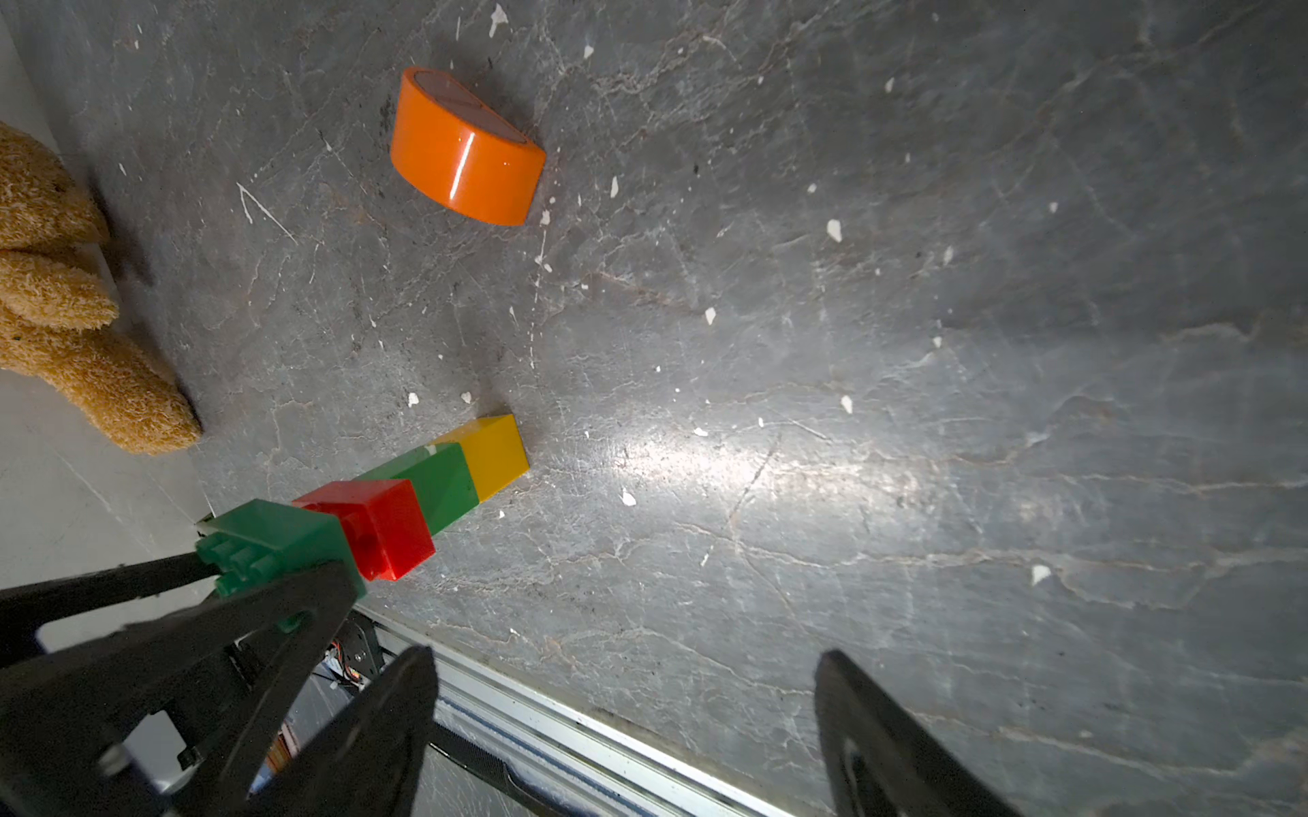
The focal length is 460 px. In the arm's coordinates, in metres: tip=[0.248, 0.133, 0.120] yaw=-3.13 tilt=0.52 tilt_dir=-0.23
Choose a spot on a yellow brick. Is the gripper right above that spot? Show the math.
Yellow brick: at (488, 438)
Spot straight below the gripper: (769, 455)
Error right in the image ≈ -0.138 m
Error up in the image ≈ -0.014 m (measured in the arm's xy plane; from this camera angle, the point appears above the landing spot)
Image right, in the arm's axes = (cos(yaw), sin(yaw)) = (cos(-3.13), sin(-3.13)) = (-1.000, -0.012)
Image up, in the arm's axes = (-sin(yaw), cos(yaw)) = (0.012, -1.000)
Move = error right * image right + error up * image up = -0.138 * (-1.000, -0.012) + (-0.014) * (0.012, -1.000) = (0.138, 0.016) m
New position = tip + move = (0.248, 0.133) + (0.138, 0.016) = (0.386, 0.149) m
Length of the move = sqrt(0.138^2 + 0.016^2) = 0.139 m
Lined up (within 0.02 m)? 0.139 >= 0.02, so no
